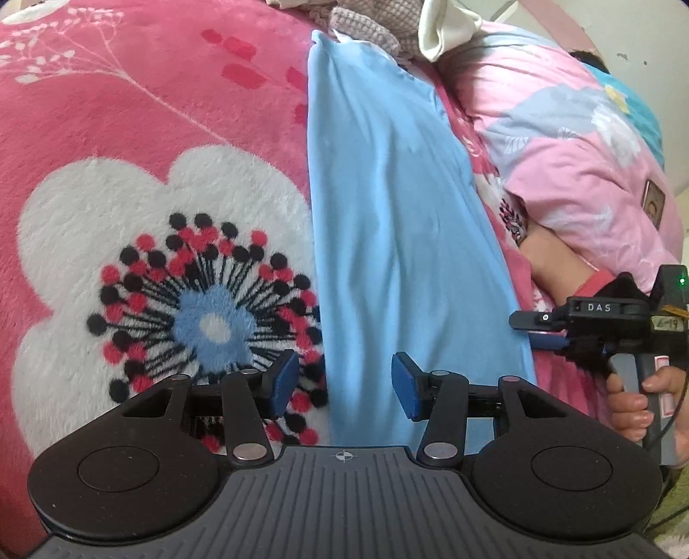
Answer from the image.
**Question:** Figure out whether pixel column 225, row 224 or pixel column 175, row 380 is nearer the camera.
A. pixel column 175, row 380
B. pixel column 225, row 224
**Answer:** A.

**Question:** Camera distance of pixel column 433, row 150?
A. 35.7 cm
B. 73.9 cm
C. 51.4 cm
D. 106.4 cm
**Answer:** A.

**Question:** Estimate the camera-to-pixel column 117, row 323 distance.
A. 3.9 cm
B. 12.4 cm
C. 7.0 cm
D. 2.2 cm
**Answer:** B.

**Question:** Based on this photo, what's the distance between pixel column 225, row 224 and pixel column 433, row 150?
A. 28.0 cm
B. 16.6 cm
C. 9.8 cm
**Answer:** A.

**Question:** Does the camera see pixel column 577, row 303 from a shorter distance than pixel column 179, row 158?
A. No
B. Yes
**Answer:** A.

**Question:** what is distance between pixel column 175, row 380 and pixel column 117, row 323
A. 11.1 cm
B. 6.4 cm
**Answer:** B.

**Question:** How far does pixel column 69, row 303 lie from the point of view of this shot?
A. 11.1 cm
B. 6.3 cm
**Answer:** A.

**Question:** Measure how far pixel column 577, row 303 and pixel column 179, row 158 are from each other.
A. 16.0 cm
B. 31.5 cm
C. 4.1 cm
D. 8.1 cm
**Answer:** B.

